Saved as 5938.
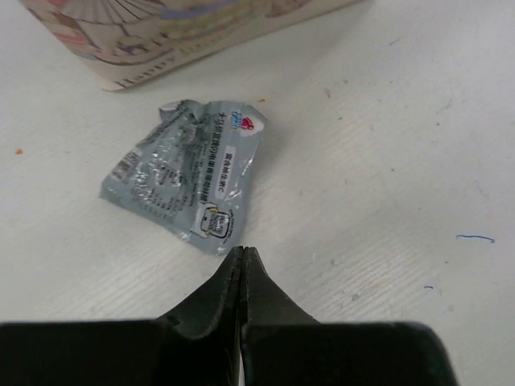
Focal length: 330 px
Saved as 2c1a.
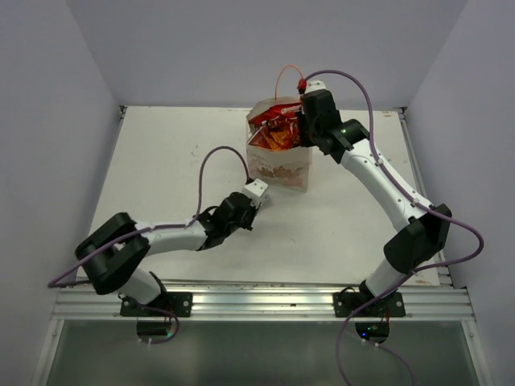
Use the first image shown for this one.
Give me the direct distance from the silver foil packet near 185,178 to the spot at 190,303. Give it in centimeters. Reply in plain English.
The vector from the silver foil packet near 185,178 to the spot at 190,303 has a length of 12.7 centimetres.
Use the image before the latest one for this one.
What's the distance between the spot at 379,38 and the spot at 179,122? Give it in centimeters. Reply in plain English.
The Euclidean distance from the spot at 379,38 to the spot at 179,122 measures 15.0 centimetres.
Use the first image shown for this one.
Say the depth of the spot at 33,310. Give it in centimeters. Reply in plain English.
Along the camera's viewing axis, the spot at 33,310 is 19.8 centimetres out.
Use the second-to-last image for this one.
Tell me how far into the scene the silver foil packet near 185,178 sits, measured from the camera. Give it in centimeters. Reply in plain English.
The silver foil packet near 185,178 appears at a camera distance of 20.4 centimetres.
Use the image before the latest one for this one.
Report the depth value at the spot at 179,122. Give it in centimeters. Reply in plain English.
The distance from the camera to the spot at 179,122 is 21.0 centimetres.
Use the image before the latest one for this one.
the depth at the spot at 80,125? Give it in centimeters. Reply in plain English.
The camera sees the spot at 80,125 at a depth of 22.0 centimetres.
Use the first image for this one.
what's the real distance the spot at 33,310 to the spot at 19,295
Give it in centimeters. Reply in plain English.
Measured point to point, the spot at 33,310 and the spot at 19,295 are 1.2 centimetres apart.
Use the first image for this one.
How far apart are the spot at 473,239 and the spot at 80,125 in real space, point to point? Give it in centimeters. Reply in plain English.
The spot at 80,125 lies at a distance from the spot at 473,239 of about 26.4 centimetres.
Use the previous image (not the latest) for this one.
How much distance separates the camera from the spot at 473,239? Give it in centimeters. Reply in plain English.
The spot at 473,239 appears at a camera distance of 20.3 centimetres.
